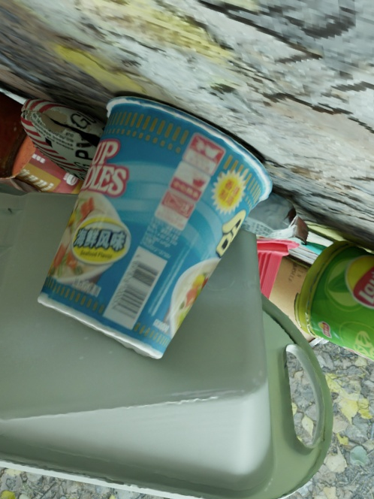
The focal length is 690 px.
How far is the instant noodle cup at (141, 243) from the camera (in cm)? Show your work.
Edges: (202, 121), (98, 331)
Actual size ≈ 12.2 cm
Size in the image = √((202 - 98)² + (331 - 121)²) = 234 px
Depth = focal length × actual size / size in the image = 690 × 12.2 / 234 = 36.0 cm
